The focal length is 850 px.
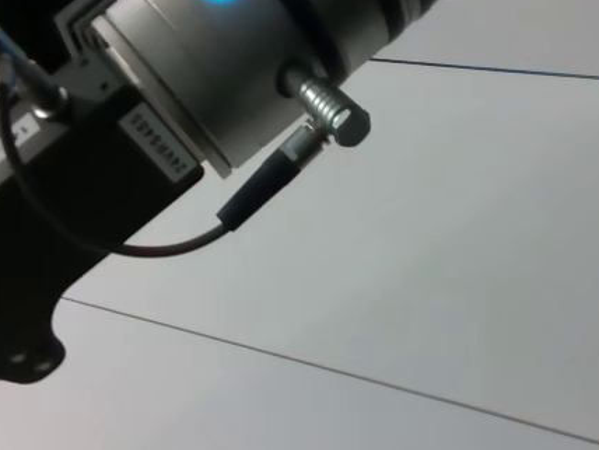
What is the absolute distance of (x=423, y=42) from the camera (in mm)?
818

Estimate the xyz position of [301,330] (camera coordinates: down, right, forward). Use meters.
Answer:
(0.079, 0.001, 0.636)

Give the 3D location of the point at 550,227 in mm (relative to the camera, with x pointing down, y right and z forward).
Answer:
(2, 190, 639)

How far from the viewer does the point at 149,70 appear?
27.7cm

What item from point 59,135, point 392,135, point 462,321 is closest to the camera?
point 59,135

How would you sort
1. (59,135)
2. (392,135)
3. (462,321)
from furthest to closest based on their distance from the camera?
(392,135) → (462,321) → (59,135)

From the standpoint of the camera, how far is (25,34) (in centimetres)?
233.2

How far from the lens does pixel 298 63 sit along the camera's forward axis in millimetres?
286

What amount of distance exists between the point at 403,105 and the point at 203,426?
0.36 metres

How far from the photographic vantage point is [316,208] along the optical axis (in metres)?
0.73

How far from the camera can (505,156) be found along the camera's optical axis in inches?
27.94

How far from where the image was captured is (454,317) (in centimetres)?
60.6

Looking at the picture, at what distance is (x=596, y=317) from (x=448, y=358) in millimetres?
104

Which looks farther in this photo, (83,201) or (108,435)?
(108,435)

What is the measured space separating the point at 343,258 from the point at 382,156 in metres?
0.12

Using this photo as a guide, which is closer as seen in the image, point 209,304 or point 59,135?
point 59,135

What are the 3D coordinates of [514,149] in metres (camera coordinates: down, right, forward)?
(-0.064, 0.180, 0.713)

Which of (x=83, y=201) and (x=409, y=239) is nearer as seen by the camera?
(x=83, y=201)

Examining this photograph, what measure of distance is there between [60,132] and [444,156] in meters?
0.50

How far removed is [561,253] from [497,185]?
9.1cm

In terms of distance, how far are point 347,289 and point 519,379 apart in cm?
15.6

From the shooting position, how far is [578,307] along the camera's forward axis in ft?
1.91

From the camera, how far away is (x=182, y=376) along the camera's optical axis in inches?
24.88
